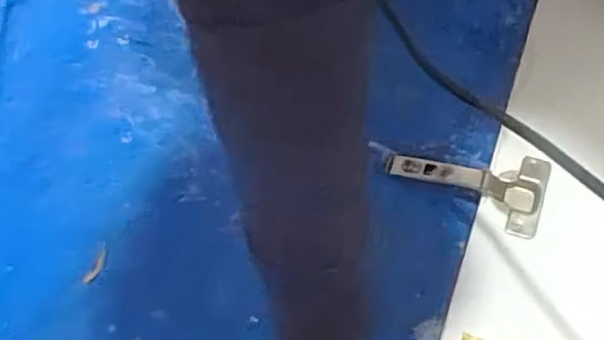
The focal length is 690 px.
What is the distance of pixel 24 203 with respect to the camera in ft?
1.79

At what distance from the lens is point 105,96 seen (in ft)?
1.91

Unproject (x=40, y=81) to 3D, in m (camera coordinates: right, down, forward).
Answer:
(-0.209, -0.070, 0.583)

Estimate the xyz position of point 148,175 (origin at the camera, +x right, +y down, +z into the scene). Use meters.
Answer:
(-0.117, 0.005, 0.547)

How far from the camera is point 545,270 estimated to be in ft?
1.55

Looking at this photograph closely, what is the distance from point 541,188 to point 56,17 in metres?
0.42

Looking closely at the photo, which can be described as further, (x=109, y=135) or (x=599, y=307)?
(x=109, y=135)

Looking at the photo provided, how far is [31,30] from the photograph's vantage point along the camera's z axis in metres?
0.60

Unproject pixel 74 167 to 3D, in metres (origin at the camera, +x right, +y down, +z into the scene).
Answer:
(-0.176, -0.001, 0.557)

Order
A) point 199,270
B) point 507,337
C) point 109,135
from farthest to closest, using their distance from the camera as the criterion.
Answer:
point 109,135, point 199,270, point 507,337

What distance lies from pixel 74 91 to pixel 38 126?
0.04m

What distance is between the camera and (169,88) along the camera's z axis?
0.58 meters

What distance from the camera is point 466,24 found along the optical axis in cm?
57.7

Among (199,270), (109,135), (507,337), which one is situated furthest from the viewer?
(109,135)

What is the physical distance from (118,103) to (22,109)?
74 millimetres

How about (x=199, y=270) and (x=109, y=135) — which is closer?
(x=199, y=270)

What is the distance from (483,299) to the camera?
0.47 metres

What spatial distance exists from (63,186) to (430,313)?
0.972 feet

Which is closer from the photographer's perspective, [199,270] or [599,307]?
[599,307]

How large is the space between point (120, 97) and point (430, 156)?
25.5 cm

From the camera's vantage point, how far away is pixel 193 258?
518 millimetres

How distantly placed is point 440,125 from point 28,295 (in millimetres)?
336

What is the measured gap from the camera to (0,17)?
0.60m
